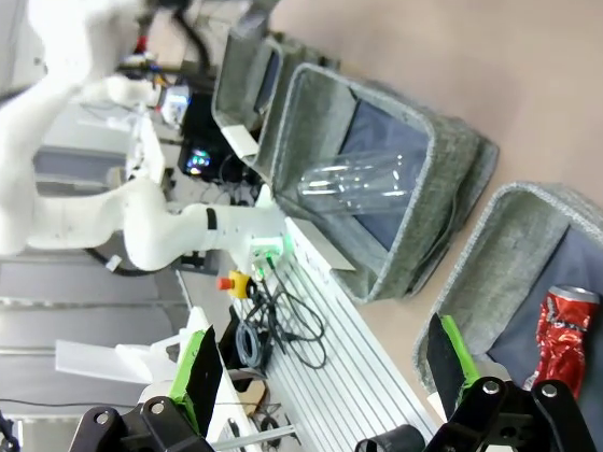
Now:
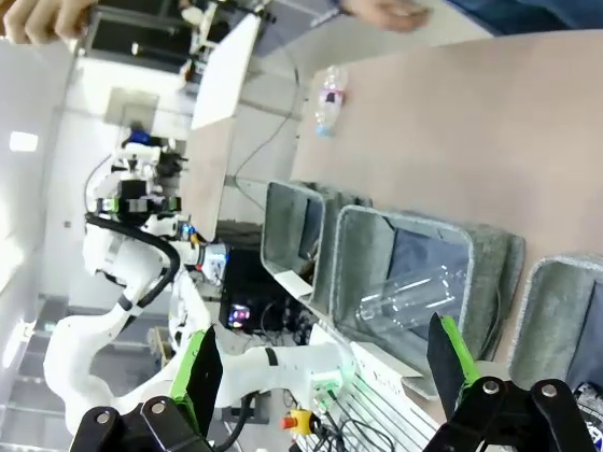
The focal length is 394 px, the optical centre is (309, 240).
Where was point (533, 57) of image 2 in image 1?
out of view
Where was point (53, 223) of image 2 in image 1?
[22, 61]
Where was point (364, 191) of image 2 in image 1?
[334, 50]
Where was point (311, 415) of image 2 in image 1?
[249, 280]
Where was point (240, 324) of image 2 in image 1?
[199, 171]
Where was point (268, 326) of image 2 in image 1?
[227, 177]
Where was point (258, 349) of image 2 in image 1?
[200, 208]
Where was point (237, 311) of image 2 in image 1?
[197, 157]
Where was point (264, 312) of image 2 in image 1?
[223, 162]
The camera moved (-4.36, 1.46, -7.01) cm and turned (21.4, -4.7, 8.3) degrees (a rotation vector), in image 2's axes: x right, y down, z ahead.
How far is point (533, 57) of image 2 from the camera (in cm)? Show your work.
Same point in image 1: out of view, so can't triangulate
Depth by eye ≈ 45.1 cm
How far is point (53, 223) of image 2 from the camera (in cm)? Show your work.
Same point in image 1: (22, 61)
Lens distortion: too large to triangulate
Depth by eye ≈ 428.2 cm
